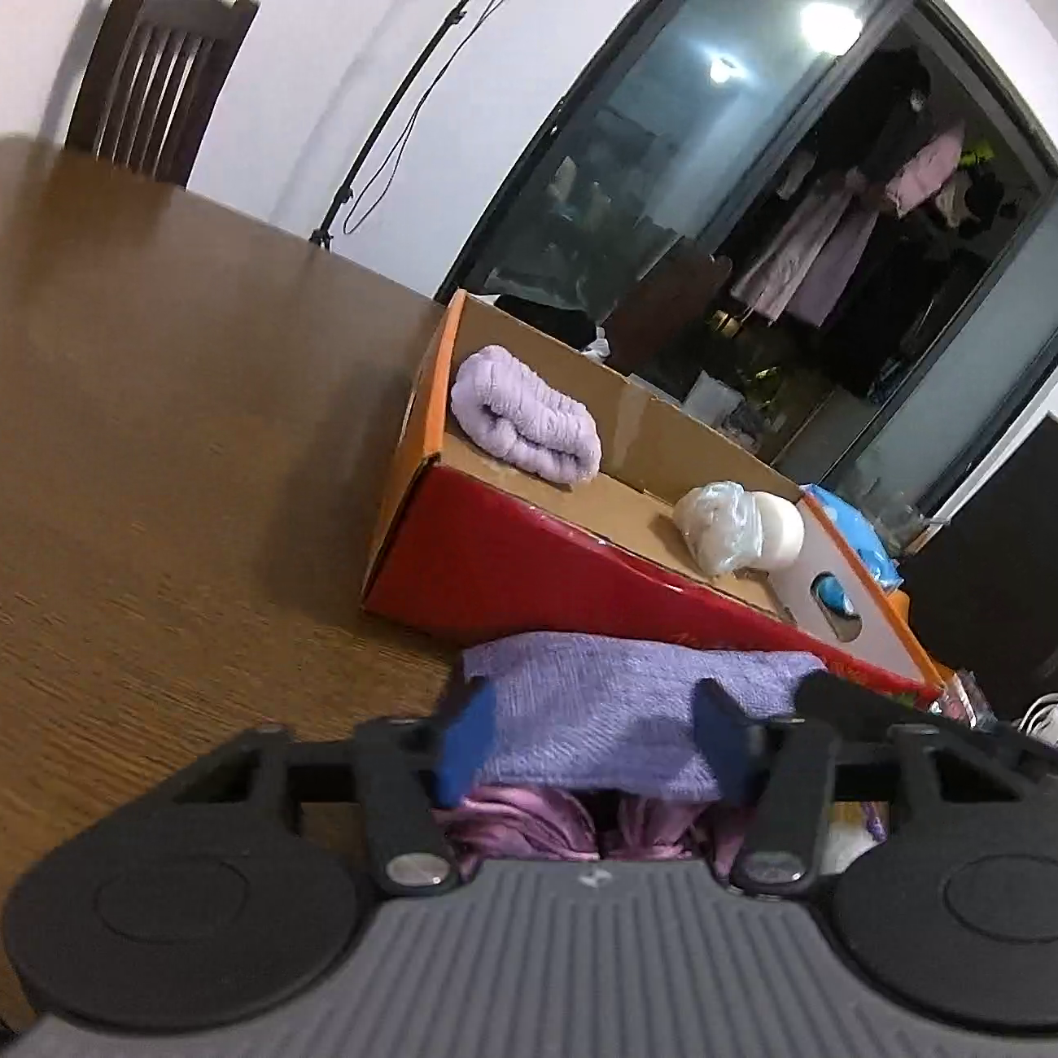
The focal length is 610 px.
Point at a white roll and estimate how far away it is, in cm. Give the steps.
Pixel: (780, 530)
Edge pixels: (774, 495), (778, 569)
Size in pixels = sqrt((778 - 774)^2 + (569 - 495)^2) = 74 px
Physical size: about 5.7 cm
Depth = focal length * physical size / size in pixels = 610 * 5.7 / 74 = 47.0 cm
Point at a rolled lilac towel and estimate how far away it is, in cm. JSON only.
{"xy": [522, 420], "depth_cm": 36.0}
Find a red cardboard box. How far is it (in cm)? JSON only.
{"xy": [518, 570], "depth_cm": 20.8}
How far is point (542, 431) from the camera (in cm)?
36.9
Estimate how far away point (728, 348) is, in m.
3.522
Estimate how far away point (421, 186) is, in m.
1.461
